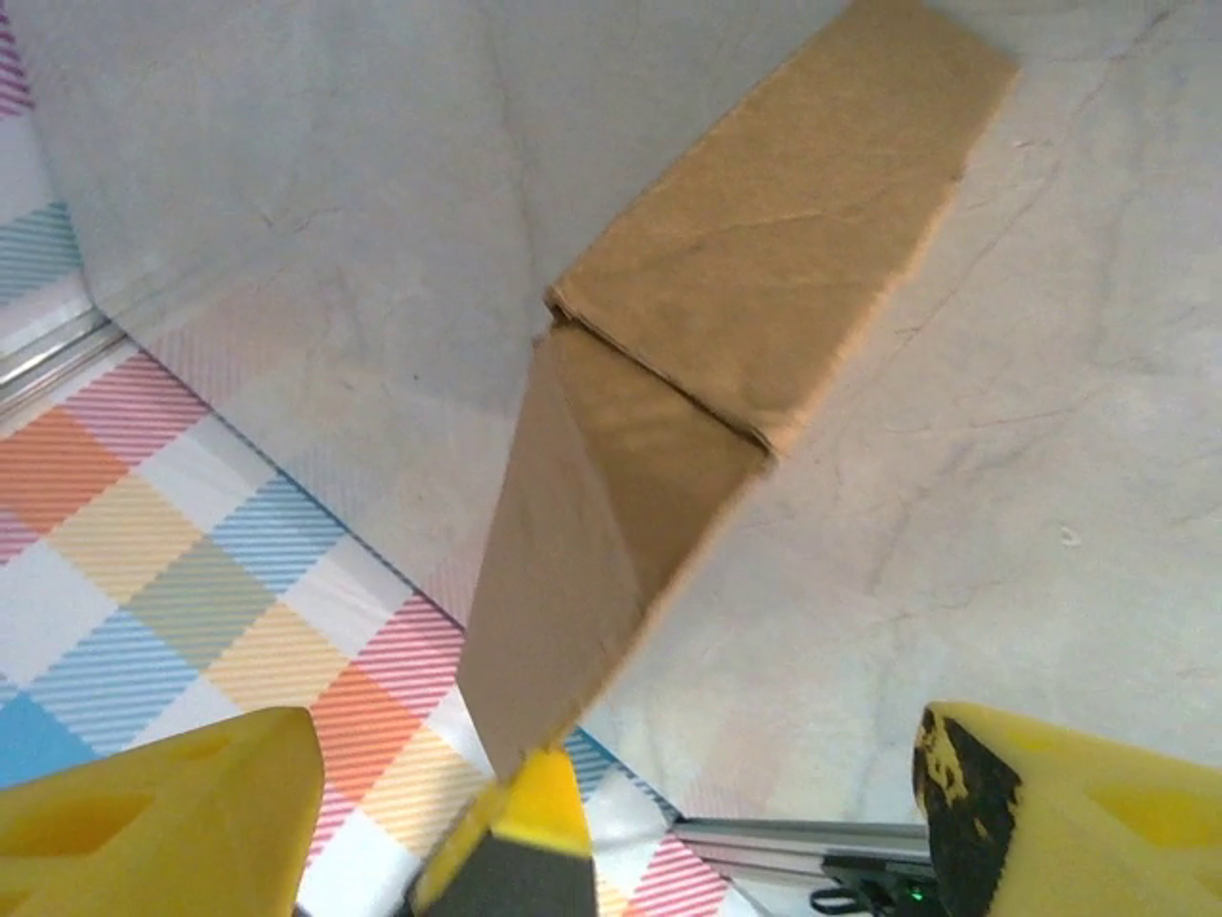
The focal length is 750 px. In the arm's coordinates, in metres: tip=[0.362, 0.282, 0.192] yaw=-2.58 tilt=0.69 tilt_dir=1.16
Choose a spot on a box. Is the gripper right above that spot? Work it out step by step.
Box: pixel (762, 287)
Where the gripper would land: (996, 173)
Offset right in the picture ≈ -0.014 m
Offset up in the picture ≈ 0.024 m (measured parallel to the ground, though from here the point appears below the landing spot)
Picture right, in the arm's axes = (cos(yaw), sin(yaw)) = (cos(-2.58), sin(-2.58)) = (-0.846, -0.533)
Picture up, in the arm's axes = (-sin(yaw), cos(yaw)) = (0.533, -0.846)
Move = offset right × picture right + offset up × picture up = -0.014 × (-0.846, -0.533) + 0.024 × (0.533, -0.846) = (0.025, -0.013) m
Target = tip + move = (0.362, 0.282) + (0.025, -0.013) = (0.387, 0.269) m
Length of the move = √(0.025² + (-0.013)²) = 0.028 m
Lined up (within 0.02 m)? 0.028 ≥ 0.02, so no
